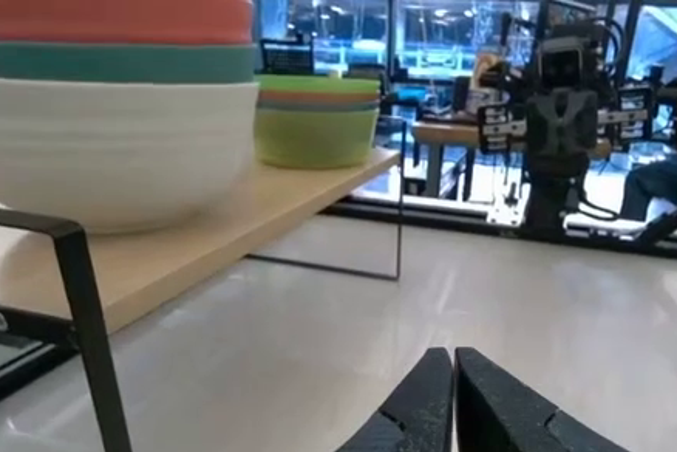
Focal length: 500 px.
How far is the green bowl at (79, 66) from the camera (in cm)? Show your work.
Real span: about 1.3 cm
Endpoints: (79, 81), (80, 44)
Apparent span = sqrt((80 - 79)^2 + (81 - 44)^2) = 37 px
Distance from the camera = focal length * real span / apparent span = 500 * 1.3 / 37 = 17.6 cm
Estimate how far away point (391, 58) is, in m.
4.299
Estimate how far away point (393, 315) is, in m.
0.532
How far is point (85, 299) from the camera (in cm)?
16.8
